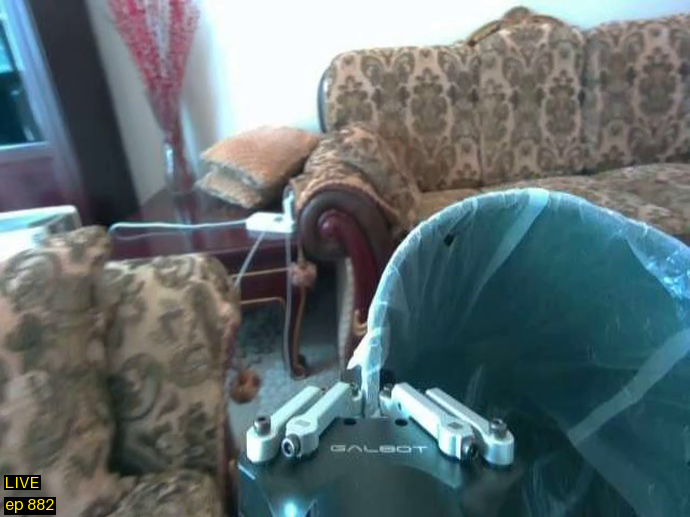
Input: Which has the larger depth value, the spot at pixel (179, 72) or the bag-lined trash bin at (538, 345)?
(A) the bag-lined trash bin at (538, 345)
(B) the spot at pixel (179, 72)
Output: (B)
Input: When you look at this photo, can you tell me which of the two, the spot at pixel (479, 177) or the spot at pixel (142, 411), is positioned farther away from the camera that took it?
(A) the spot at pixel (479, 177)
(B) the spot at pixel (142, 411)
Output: (A)
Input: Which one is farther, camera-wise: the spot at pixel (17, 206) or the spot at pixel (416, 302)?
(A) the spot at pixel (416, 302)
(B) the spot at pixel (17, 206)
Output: (B)
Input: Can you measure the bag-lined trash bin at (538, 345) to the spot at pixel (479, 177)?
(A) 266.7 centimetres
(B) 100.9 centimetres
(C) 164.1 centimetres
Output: (C)
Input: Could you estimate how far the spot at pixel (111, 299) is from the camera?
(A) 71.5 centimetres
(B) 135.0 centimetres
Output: (A)
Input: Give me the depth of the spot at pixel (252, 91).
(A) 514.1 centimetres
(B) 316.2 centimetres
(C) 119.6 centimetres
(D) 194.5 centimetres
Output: (D)
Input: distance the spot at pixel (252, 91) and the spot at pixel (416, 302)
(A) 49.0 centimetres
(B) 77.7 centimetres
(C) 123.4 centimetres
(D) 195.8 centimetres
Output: (D)
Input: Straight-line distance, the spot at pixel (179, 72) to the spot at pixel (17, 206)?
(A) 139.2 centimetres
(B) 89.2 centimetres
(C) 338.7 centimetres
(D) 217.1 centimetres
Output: (B)
